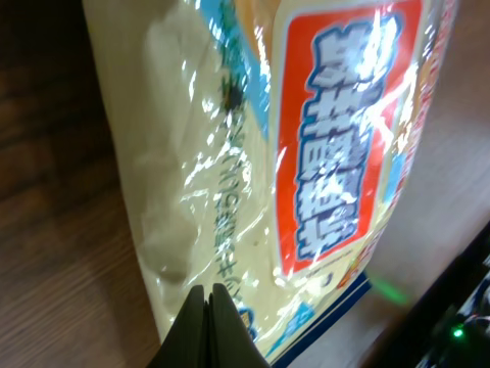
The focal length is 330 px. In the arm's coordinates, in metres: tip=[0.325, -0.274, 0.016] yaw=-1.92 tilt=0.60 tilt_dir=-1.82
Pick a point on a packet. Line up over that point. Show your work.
Packet: pixel (267, 92)
Spot straight below the gripper: (163, 254)
Gap right in the picture ~ 0.018 m
Gap up in the picture ~ 0.058 m
Picture right, in the arm's axes = (cos(yaw), sin(yaw)) = (cos(-1.92), sin(-1.92)) = (-0.342, -0.940)
Picture up, in the arm's axes = (-sin(yaw), cos(yaw)) = (0.940, -0.342)
Move = gap right * picture right + gap up * picture up = 0.018 * (-0.342, -0.940) + 0.058 * (0.940, -0.342) = (0.048, -0.037) m
Goal = tip + move = (0.325, -0.274) + (0.048, -0.037) = (0.373, -0.311) m
Length of the move = sqrt(0.048**2 + (-0.037)**2) = 0.061 m
Lined up before the move (within 0.02 m)? 0.061 >= 0.02, so no
